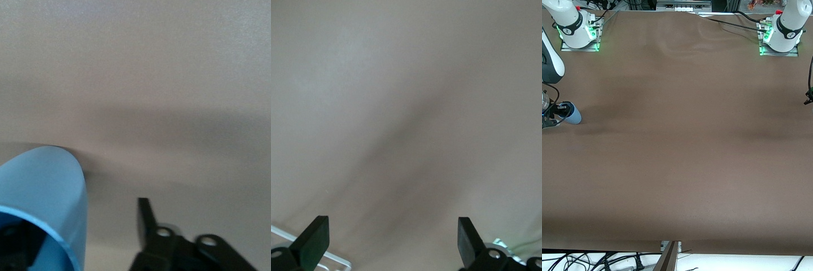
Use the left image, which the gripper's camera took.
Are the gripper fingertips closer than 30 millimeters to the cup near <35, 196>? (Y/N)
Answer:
N.
